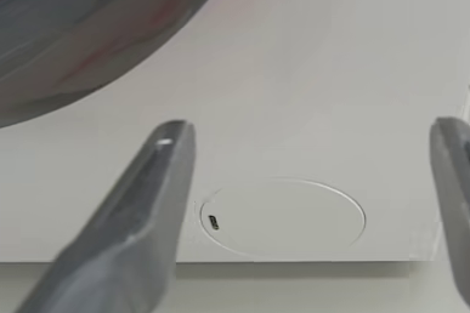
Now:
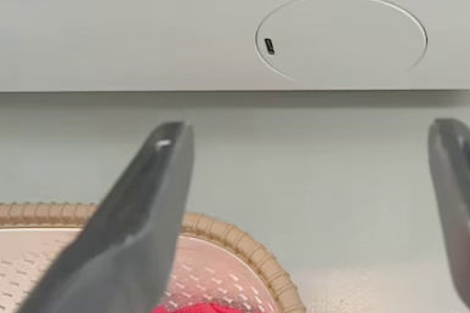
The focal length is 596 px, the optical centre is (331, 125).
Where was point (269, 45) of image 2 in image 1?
[212, 221]
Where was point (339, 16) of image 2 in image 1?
[281, 195]
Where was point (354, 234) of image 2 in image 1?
out of view
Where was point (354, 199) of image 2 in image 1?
out of view
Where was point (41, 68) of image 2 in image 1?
out of view
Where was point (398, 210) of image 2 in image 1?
out of view
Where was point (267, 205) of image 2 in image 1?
out of view
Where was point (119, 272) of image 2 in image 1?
on the gripper
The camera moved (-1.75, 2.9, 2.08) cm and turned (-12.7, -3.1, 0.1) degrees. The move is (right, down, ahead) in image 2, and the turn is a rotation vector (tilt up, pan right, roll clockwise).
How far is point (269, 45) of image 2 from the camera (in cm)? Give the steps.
In image 1: (212, 221)
Lens distortion: small
Corrected for the turn = (212, 221) rotated by (12.7, 3.1, -0.1) degrees = (246, 88)
Disparity in y = 88 - 45 = 43 px
Pixels from centre = 88 - 125 = -37 px
Depth = (focal length * move down - pixels from centre * move ahead) / disparity = (596 * 2.9 - (-37) * 2.08) / 43 = (1728.4 - (-76.96)) / 43 = 1805.36 / 43 = 42.0 cm
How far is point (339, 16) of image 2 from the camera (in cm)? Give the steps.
In image 1: (281, 195)
Lens distortion: small
Corrected for the turn = (281, 195) rotated by (12.7, 3.1, -0.1) degrees = (314, 62)
Disparity in y = 62 - 16 = 46 px
Pixels from centre = 62 - 125 = -63 px
Depth = (focal length * move down - pixels from centre * move ahead) / disparity = (596 * 2.9 - (-63) * 2.08) / 46 = (1728.4 - (-131.04)) / 46 = 1859.44 / 46 = 40.4 cm
